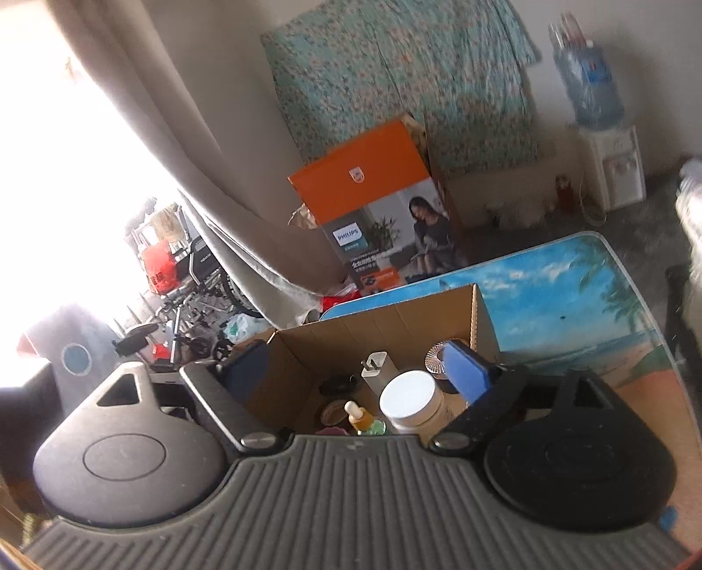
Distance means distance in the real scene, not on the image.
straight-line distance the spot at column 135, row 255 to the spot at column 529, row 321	2458 millimeters.
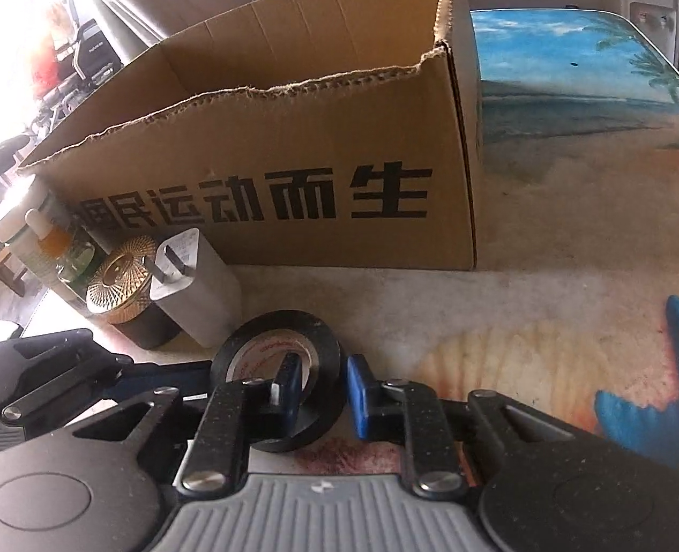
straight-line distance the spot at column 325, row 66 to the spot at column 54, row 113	1681 millimeters.
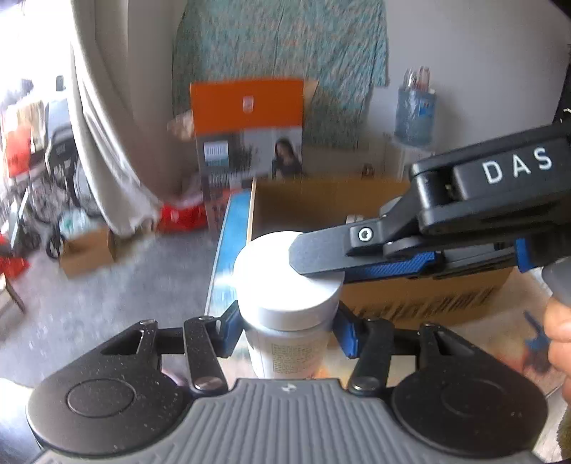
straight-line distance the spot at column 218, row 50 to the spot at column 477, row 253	1739 millimeters.
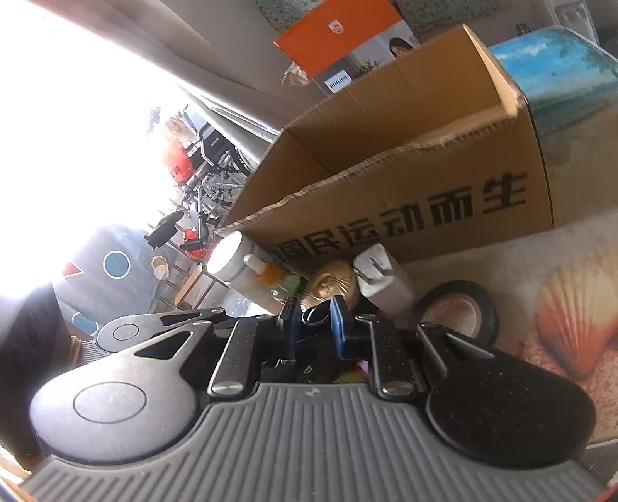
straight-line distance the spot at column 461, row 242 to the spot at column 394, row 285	69 millimeters.
